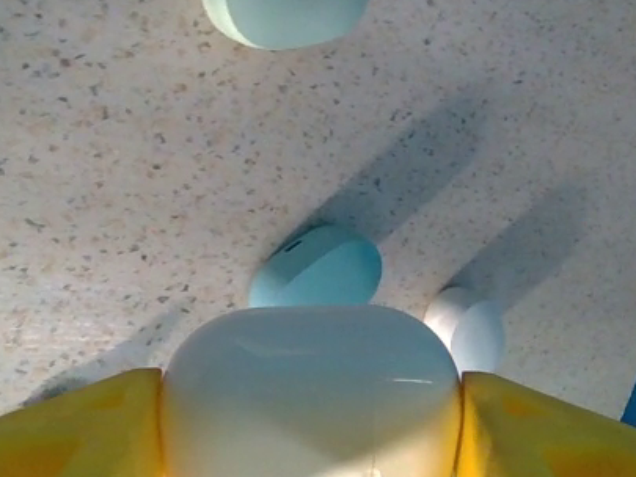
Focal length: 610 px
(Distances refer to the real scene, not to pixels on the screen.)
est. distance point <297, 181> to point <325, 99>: 36 millimeters.
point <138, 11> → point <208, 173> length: 65 millimeters.
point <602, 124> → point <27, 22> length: 335 millimeters.
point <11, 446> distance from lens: 69 millimeters.
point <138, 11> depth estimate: 193 millimeters.
